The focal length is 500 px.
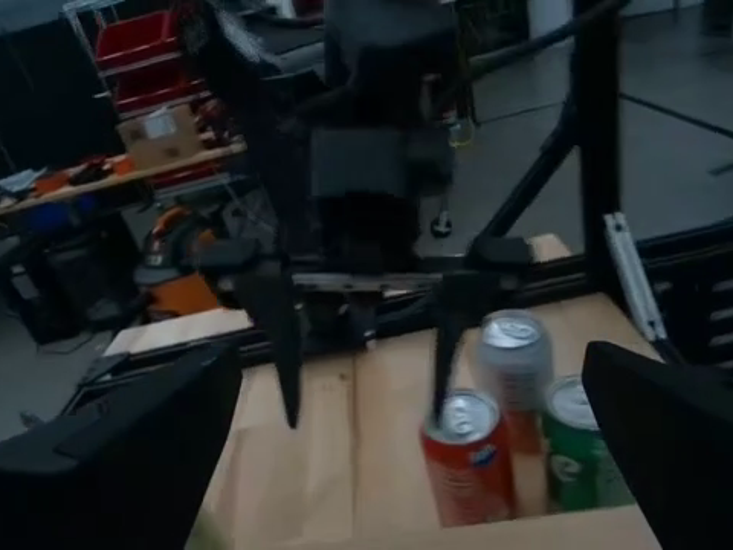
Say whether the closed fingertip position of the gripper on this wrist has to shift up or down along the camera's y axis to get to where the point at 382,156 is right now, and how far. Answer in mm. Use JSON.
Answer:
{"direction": "up", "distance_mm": 74}

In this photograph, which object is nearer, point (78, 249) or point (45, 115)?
point (78, 249)

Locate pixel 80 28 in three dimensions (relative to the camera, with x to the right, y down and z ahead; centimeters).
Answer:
(-210.4, -181.3, 364.4)

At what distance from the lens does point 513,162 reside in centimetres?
332.3

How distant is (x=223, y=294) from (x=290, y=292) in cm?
4.8

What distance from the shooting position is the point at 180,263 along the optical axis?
7.004 feet

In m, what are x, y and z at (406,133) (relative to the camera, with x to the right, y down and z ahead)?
(0.019, -0.067, 0.235)

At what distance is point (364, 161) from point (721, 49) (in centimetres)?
575.7

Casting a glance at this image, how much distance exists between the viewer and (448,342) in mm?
253

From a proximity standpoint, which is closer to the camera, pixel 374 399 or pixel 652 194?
pixel 374 399

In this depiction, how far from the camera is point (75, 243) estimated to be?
8.721 ft

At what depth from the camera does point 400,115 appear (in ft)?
0.812

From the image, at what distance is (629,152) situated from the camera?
314.1cm

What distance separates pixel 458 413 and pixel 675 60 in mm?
5506

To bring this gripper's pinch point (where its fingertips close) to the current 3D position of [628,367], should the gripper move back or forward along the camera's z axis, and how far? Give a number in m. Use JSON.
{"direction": "back", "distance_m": 0.018}

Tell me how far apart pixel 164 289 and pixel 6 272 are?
3.831 ft

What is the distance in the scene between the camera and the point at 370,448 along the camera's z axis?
0.497 metres

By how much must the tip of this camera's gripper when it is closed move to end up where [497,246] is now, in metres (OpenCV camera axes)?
(0.058, -0.035, 0.155)

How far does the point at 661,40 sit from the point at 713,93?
2076mm

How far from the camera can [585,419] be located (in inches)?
12.56

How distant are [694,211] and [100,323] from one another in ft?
10.229

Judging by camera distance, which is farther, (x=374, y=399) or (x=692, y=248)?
(x=692, y=248)

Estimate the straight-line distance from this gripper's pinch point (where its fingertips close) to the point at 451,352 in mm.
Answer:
147

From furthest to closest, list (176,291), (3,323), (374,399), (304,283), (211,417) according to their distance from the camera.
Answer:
(3,323)
(176,291)
(374,399)
(304,283)
(211,417)

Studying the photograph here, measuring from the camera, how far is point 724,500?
0.070m

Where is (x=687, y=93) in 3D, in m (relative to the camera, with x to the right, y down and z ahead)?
(2.448, -1.376, 3.708)

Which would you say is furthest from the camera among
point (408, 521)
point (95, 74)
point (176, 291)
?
point (95, 74)
